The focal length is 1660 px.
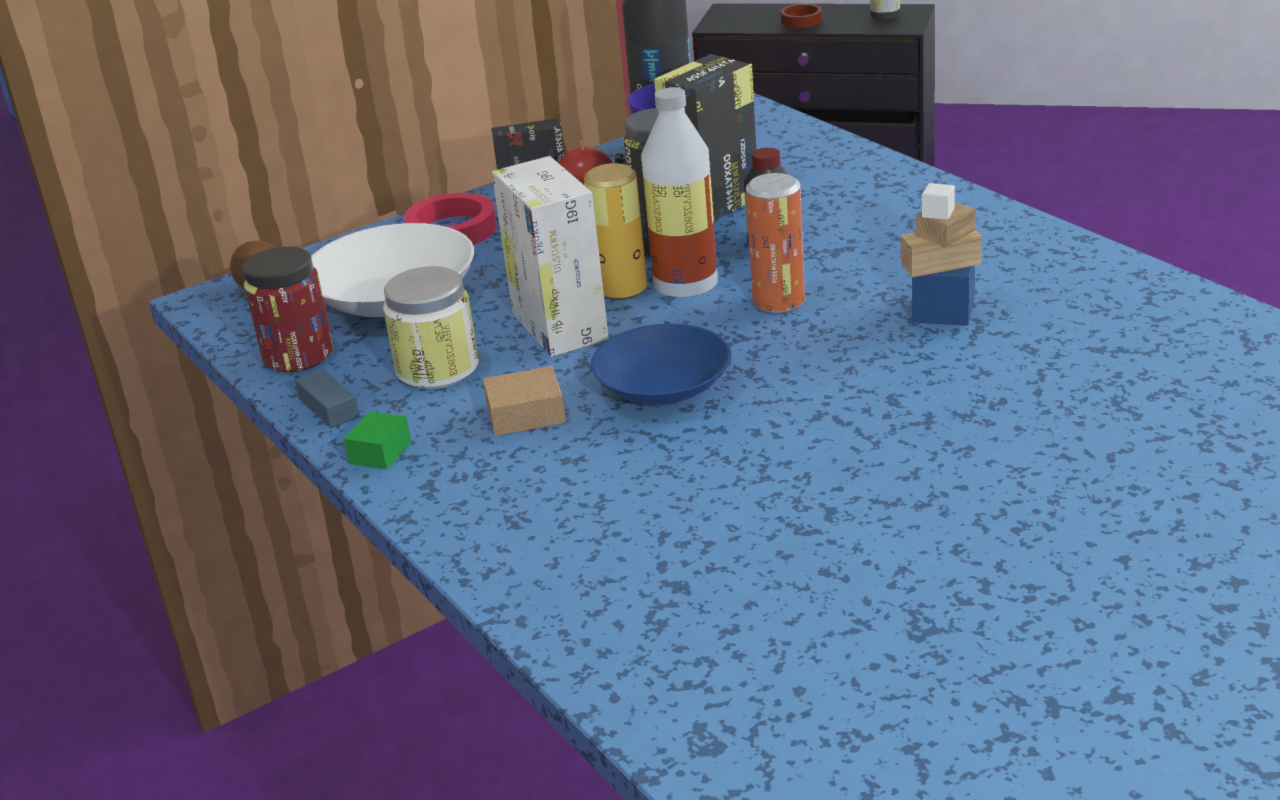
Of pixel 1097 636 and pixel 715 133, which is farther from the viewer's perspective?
pixel 715 133

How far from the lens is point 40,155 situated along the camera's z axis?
2031 millimetres

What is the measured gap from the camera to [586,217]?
1581 mm

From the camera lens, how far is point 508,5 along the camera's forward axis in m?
2.321

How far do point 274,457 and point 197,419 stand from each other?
0.140m

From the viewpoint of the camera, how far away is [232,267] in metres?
1.787

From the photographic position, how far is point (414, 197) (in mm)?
2356

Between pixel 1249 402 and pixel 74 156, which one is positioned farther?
pixel 74 156

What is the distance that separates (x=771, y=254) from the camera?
5.350 feet

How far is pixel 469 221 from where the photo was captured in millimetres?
1867

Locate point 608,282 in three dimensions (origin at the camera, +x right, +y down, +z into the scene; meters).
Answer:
(-0.033, -0.121, 1.713)

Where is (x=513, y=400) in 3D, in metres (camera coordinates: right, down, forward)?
(-0.115, 0.000, 1.511)

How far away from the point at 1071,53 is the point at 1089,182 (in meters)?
0.498

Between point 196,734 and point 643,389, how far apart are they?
4.199 ft

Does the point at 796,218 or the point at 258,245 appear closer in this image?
the point at 796,218

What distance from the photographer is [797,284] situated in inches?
65.18

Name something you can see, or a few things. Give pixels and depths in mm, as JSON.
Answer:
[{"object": "box", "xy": [524, 400], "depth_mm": 1509}]

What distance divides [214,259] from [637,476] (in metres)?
0.993
